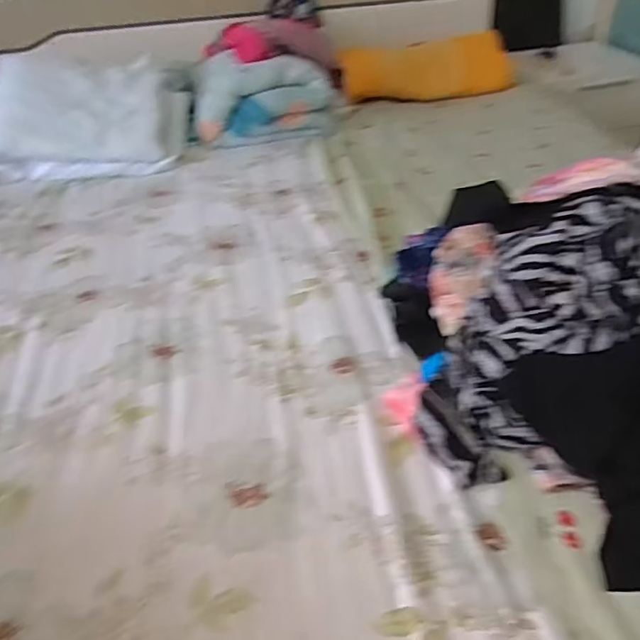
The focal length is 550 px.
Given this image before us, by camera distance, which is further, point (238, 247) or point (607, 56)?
point (607, 56)

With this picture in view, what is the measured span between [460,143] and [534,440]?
3.270ft

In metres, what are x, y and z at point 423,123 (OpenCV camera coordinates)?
(0.296, -0.559, 1.555)

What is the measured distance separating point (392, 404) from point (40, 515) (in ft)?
1.50

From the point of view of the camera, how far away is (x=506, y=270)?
0.69 m

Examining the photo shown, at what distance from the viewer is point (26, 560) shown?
2.019 ft

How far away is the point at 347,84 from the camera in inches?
69.64

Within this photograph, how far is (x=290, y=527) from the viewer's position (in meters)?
0.62

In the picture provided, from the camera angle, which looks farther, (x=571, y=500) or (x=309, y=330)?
(x=309, y=330)

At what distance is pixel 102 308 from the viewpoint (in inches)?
38.22

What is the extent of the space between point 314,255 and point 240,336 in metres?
0.25

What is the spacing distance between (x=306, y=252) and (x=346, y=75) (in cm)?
98.4

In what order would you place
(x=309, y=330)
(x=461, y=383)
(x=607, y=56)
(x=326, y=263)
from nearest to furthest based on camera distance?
1. (x=461, y=383)
2. (x=309, y=330)
3. (x=326, y=263)
4. (x=607, y=56)

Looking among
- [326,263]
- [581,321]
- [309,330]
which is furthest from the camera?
[326,263]

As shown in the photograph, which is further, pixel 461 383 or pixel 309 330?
pixel 309 330

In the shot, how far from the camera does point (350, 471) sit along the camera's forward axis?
67.2 cm

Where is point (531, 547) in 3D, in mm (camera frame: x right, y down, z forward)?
(228, 246, 590)

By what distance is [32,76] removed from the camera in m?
1.35

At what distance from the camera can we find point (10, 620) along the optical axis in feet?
1.84

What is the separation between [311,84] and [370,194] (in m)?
0.42

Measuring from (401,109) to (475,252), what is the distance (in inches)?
41.31

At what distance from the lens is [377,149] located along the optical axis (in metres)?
1.46

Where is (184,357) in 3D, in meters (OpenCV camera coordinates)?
(-0.212, 0.058, 0.857)
